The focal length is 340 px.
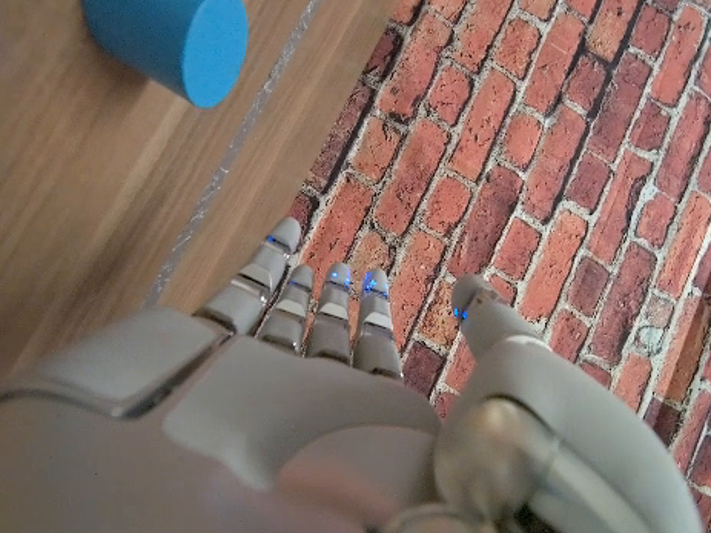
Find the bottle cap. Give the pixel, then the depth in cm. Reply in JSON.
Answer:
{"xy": [169, 39], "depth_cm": 11.2}

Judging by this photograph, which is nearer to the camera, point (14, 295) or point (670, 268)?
point (14, 295)

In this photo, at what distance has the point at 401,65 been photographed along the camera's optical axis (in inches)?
22.01

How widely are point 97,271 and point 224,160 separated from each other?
0.111 metres

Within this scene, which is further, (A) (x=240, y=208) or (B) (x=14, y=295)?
(A) (x=240, y=208)

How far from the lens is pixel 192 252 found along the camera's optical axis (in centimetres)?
27.6

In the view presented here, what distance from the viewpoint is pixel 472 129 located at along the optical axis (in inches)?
22.03

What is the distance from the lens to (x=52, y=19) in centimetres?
10.8

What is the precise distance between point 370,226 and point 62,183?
0.423 meters

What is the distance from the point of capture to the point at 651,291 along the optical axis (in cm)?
55.9

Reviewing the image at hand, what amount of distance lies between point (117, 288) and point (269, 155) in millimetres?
181

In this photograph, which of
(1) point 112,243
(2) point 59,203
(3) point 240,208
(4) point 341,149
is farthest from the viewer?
(4) point 341,149

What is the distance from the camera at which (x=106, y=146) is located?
14.8 cm

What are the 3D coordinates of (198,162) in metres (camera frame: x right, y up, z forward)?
(-0.097, 0.060, 0.222)

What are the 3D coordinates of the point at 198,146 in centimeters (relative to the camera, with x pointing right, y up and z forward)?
(-9.4, 6.6, 21.4)

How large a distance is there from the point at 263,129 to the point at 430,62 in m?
0.395

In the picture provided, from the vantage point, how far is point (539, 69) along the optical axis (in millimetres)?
576

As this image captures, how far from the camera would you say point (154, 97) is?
0.527 ft
